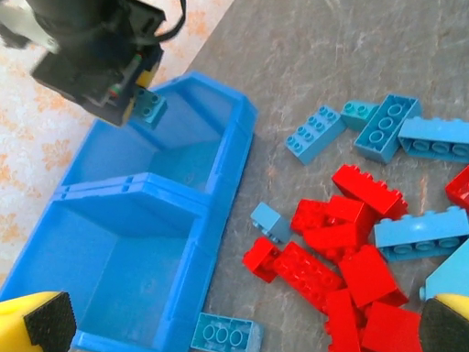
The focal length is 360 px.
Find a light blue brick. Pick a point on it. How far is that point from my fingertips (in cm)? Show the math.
Where the fingertips would meet: pixel (247, 309), depth ≈ 9.4 cm
Light blue brick: pixel (376, 143), depth ≈ 33.2 cm
Ahead = object depth - fingertip depth = 33.2 - 9.4 = 23.8 cm
Right of the fingertips ≈ 12.3 cm
Down from the fingertips ≈ -6.5 cm
Total distance = √(ahead² + right² + down²) = √(23.8² + 12.3² + (-6.5)²) = 27.6 cm
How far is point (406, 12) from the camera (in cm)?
43.3
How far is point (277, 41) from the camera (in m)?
0.572
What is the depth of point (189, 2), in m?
0.701
